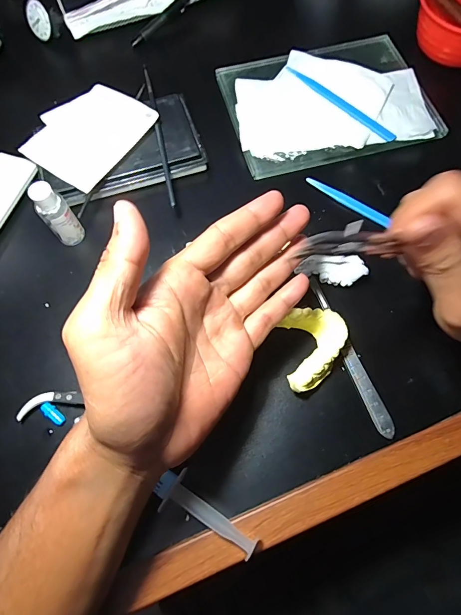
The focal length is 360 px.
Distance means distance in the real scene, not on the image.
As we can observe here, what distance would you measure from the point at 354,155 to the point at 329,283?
0.144 m

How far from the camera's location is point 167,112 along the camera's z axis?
349 millimetres

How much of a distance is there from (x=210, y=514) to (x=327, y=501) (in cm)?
8.0

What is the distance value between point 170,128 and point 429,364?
0.309 meters

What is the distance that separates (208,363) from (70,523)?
99 mm

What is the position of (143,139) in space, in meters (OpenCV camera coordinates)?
(-0.081, -0.157, 0.331)

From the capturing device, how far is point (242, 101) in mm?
361

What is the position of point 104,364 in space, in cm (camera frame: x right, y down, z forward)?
(-5.1, 2.3, 14.5)

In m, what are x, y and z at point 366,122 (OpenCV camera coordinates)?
(0.133, -0.182, 0.348)

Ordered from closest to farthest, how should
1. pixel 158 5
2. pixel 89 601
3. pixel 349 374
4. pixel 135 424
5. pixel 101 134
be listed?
1. pixel 135 424
2. pixel 89 601
3. pixel 349 374
4. pixel 101 134
5. pixel 158 5

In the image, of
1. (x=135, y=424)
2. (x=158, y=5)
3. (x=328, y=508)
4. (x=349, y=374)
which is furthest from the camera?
(x=158, y=5)

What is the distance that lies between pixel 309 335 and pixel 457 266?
4.89 inches

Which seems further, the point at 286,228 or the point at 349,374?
the point at 349,374

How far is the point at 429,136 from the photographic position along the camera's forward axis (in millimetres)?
338

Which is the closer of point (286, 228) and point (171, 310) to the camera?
point (171, 310)

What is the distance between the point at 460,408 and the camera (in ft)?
0.873

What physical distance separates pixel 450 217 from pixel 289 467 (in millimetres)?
189

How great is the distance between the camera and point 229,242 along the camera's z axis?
202 millimetres

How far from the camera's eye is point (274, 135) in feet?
1.142

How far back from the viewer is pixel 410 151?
0.359 m

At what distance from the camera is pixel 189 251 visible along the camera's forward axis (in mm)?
193

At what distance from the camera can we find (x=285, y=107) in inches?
14.12

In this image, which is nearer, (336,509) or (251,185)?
(336,509)
